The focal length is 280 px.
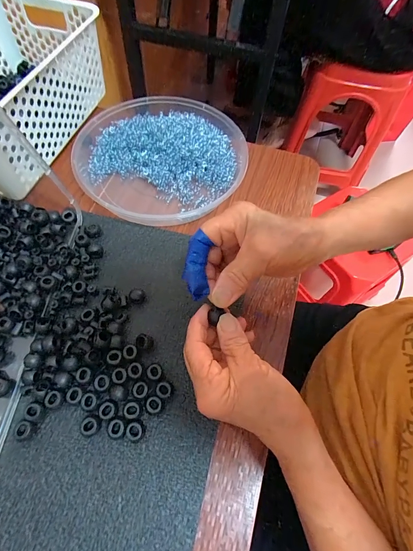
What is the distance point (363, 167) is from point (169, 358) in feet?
3.358

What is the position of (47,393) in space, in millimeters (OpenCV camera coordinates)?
(-147, 109, 247)

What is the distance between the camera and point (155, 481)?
231 millimetres

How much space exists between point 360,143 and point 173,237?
118.2 centimetres

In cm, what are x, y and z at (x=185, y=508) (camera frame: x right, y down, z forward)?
(-1.8, 19.1, 22.4)

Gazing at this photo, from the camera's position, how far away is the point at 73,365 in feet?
0.851

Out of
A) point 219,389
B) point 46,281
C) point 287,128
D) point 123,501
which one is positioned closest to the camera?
point 219,389

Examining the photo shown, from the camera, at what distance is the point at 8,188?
13.65 inches

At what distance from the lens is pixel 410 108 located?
1165mm

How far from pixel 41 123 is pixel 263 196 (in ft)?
1.033

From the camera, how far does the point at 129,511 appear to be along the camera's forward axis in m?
0.220

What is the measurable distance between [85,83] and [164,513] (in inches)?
21.71

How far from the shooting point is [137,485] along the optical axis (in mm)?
229

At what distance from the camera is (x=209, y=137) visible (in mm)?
410

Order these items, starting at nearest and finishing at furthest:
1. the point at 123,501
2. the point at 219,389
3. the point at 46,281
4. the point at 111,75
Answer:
the point at 219,389 < the point at 123,501 < the point at 46,281 < the point at 111,75

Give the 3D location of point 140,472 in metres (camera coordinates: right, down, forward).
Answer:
(-0.057, 0.169, 0.233)

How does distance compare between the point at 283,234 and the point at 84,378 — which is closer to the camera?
the point at 283,234

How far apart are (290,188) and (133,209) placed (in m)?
0.235

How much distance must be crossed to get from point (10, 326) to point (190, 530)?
244 mm

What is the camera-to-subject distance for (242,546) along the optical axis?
0.732 ft

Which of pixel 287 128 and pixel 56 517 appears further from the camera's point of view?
pixel 287 128

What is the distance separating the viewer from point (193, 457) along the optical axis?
0.793ft
